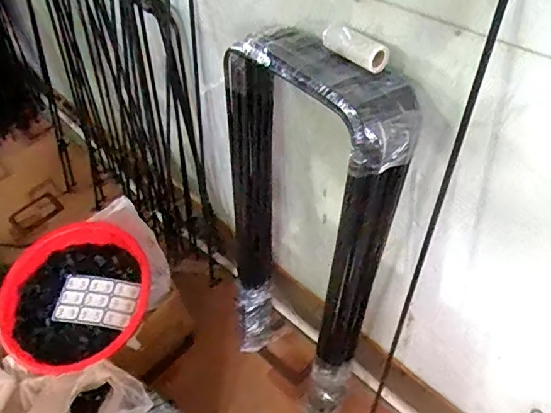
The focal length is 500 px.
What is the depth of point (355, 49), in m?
0.737
